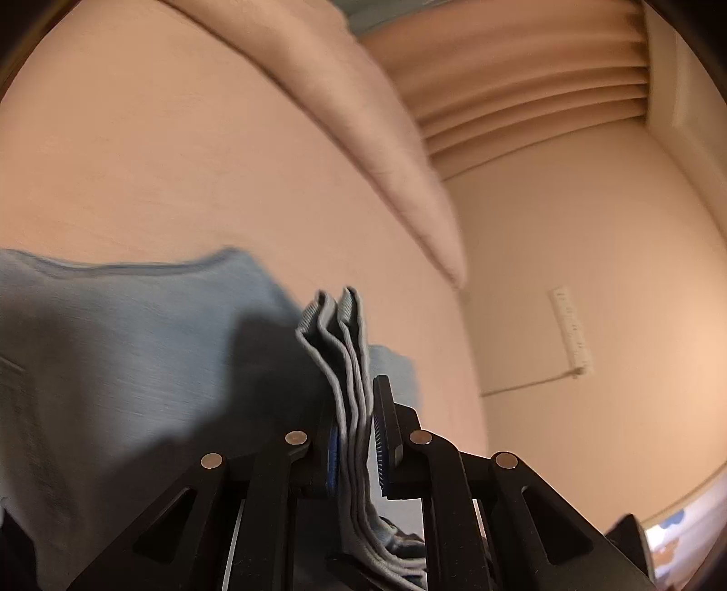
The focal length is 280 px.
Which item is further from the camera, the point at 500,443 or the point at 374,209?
the point at 500,443

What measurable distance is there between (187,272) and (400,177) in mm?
465

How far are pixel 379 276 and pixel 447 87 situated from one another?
1.135 m

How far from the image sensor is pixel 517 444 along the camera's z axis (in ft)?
2.918

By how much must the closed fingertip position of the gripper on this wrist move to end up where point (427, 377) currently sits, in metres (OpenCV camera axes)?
(0.104, 0.068, 0.298)

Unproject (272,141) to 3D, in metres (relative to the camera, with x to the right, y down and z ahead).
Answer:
(-0.097, -0.186, 0.258)

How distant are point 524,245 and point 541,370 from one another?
55.0 cm

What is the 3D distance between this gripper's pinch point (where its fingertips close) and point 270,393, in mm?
59

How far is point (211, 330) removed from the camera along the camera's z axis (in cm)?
13.4

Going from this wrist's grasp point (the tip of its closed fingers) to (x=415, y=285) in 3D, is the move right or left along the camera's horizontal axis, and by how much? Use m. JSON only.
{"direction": "right", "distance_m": 0.103}

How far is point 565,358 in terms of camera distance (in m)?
0.886

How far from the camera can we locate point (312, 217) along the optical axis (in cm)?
28.9

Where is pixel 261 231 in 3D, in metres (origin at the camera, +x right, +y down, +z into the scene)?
(-0.082, -0.066, 0.216)

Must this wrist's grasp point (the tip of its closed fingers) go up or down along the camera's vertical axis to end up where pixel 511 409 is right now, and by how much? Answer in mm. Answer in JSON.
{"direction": "down", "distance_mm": 349}

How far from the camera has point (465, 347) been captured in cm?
81.2

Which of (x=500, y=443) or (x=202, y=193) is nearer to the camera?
(x=202, y=193)

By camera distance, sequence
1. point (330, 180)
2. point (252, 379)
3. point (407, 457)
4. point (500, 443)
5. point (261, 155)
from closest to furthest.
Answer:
1. point (407, 457)
2. point (252, 379)
3. point (261, 155)
4. point (330, 180)
5. point (500, 443)

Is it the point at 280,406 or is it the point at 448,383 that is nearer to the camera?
the point at 280,406

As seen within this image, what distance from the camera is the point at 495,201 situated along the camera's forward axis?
3.973 ft

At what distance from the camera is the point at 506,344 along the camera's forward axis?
1.027m

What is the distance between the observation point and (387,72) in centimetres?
84.5

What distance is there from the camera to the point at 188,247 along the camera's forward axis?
0.149 meters

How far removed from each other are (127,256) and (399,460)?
0.158 metres

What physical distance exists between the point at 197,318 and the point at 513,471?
0.487 feet

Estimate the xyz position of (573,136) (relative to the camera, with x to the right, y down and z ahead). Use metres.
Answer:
(1.214, -1.000, 1.023)

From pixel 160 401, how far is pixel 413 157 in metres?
0.640

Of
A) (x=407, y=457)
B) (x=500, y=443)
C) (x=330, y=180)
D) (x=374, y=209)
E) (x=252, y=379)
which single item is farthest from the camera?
(x=500, y=443)
